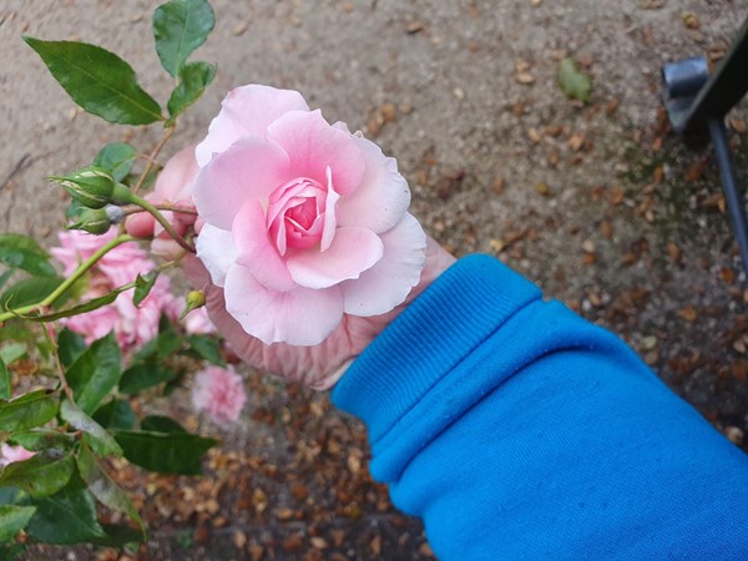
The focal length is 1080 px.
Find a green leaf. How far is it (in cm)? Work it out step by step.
Position in the image: (97, 81)
Endpoints: (24, 36), (160, 120)
Size in pixels = √((160 - 24)² + (120 - 36)²) = 160 px
Actual size ≈ 6.2 cm
Depth = focal length · actual size / size in pixels = 1080 · 6.2 / 160 = 41.9 cm
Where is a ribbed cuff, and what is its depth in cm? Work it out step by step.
Position in the image: (431, 340)
Endpoints: (347, 410), (509, 268)
Size in pixels = √((509 - 347)² + (410 - 268)²) = 215 px
Actual size ≈ 9.7 cm
Depth = focal length · actual size / size in pixels = 1080 · 9.7 / 215 = 48.7 cm
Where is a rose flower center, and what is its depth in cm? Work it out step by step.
Position in the image: (297, 215)
Endpoints: (283, 254), (307, 177)
Size in pixels = √((307 - 283)² + (254 - 177)²) = 81 px
Actual size ≈ 2.6 cm
Depth = focal length · actual size / size in pixels = 1080 · 2.6 / 81 = 34.7 cm
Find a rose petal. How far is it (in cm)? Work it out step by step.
Position in the image: (282, 309)
Endpoints: (226, 297), (338, 323)
Size in pixels = √((338 - 226)² + (323 - 297)²) = 115 px
Actual size ≈ 3.8 cm
Depth = focal length · actual size / size in pixels = 1080 · 3.8 / 115 = 35.7 cm
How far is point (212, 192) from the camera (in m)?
0.339
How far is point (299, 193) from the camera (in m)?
0.347
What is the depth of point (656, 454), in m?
0.426
